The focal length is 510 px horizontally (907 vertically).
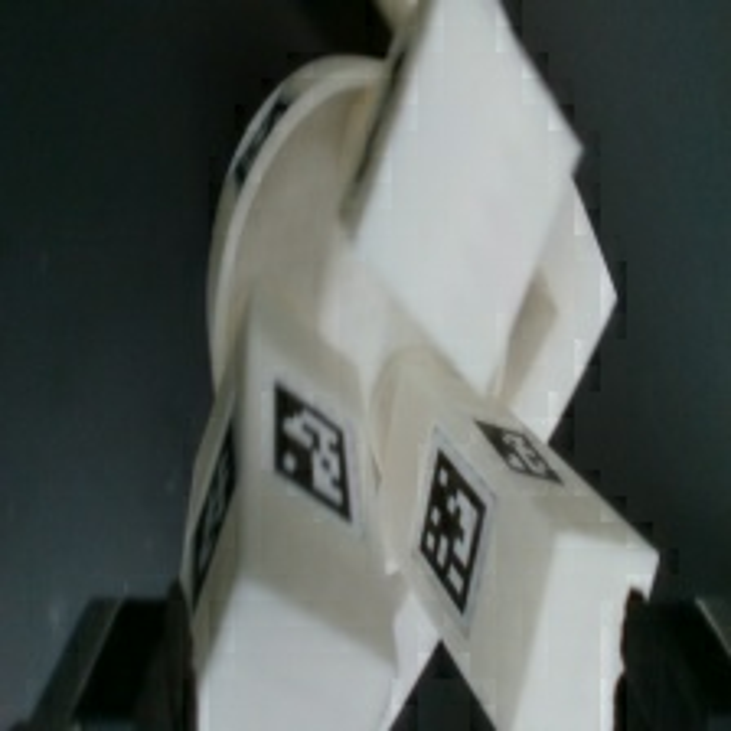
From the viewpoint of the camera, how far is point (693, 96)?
9.07 inches

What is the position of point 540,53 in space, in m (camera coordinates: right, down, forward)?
(0.066, -0.067, 0.202)

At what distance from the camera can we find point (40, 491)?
0.171m

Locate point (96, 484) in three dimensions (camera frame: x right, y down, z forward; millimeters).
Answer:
(-93, 24, 176)

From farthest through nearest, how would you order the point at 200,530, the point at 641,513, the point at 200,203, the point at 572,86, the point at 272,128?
the point at 641,513 → the point at 572,86 → the point at 200,203 → the point at 272,128 → the point at 200,530

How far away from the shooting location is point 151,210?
0.541 ft

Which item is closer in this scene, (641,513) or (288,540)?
(288,540)

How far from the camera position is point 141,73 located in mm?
156

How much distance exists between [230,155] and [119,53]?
35mm

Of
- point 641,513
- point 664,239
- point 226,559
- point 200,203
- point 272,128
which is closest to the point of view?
point 226,559

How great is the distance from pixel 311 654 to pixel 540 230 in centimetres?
6.5

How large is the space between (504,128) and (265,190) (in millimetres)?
89

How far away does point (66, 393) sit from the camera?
6.59 inches

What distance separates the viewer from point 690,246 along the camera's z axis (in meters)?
0.247

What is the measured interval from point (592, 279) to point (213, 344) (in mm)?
135

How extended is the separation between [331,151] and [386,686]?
0.335 feet

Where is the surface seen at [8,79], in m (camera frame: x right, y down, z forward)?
(-0.102, -0.044, 0.145)

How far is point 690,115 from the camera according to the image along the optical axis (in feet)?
0.761

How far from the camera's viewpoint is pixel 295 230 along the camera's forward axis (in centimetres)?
17.3

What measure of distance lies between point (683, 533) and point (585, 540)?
0.666 feet

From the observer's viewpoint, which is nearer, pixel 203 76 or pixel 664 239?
pixel 203 76

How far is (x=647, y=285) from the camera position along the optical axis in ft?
0.797

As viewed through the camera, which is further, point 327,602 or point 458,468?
point 458,468
